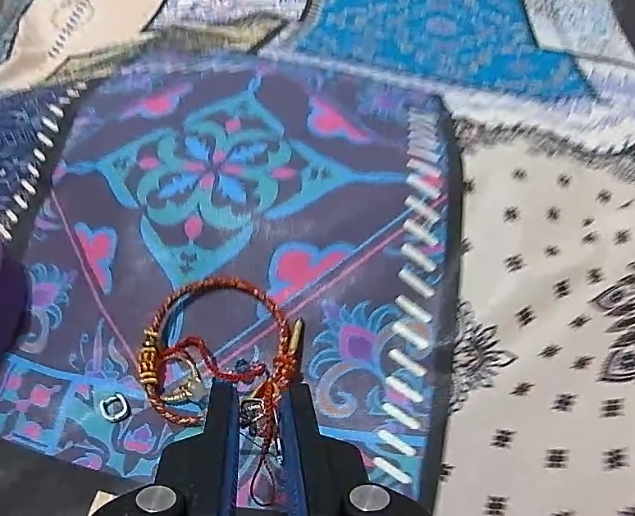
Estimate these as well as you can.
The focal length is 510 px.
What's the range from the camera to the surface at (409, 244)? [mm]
195mm

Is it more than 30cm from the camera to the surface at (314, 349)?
Nope

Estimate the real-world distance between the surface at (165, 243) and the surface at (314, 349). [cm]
7.5cm

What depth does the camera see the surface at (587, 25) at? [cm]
44.7cm

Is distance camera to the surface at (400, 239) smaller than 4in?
Nope

